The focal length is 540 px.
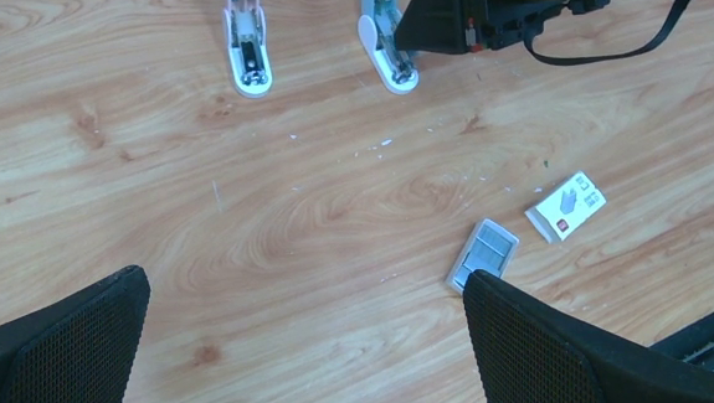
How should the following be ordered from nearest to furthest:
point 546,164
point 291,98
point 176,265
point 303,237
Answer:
point 176,265
point 303,237
point 291,98
point 546,164

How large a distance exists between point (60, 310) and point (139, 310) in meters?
0.04

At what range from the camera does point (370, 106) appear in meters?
0.41

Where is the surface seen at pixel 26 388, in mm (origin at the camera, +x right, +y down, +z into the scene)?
(-53, 30, 81)

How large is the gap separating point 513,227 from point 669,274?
5.33 inches

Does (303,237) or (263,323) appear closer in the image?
(263,323)

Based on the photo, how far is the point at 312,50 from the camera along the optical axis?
413 mm

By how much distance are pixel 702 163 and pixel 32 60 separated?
0.54 metres

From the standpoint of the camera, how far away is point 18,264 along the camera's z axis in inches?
12.05

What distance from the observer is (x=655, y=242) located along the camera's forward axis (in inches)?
17.51

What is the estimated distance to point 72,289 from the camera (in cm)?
31.1

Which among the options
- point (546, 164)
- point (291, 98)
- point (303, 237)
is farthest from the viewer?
point (546, 164)

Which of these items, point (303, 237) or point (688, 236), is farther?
point (688, 236)

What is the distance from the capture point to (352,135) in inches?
15.70

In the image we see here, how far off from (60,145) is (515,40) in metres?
0.29

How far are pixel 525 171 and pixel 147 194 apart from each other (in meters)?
0.28

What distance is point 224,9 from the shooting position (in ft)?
1.32

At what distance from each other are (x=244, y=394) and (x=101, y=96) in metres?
0.22

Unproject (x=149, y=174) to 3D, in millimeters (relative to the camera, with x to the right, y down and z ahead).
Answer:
(-139, -18, 347)

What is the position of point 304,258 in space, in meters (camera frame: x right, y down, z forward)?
(-0.036, 0.038, 0.359)

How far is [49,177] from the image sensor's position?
12.88 inches

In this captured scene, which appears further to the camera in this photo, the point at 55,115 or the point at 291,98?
the point at 291,98

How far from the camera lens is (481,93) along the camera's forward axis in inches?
17.48
